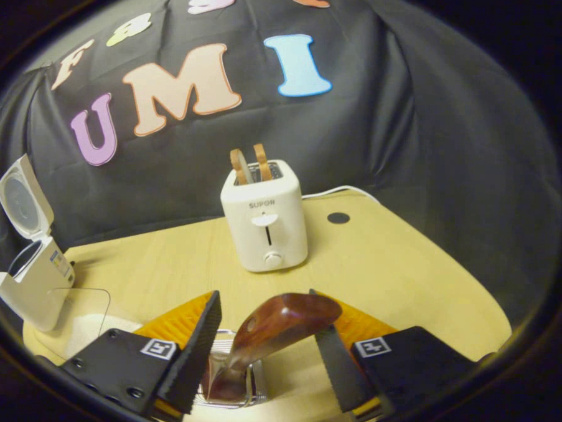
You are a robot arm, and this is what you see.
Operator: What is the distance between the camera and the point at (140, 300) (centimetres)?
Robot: 28.5 centimetres
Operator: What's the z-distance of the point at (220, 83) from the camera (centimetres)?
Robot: 48.9 centimetres
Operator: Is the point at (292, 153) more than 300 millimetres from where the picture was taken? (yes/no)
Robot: Yes
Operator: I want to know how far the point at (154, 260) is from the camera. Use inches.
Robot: 16.0 inches
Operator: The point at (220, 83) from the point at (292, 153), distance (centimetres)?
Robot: 35.7 centimetres
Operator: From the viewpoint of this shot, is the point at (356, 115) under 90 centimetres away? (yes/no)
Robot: Yes
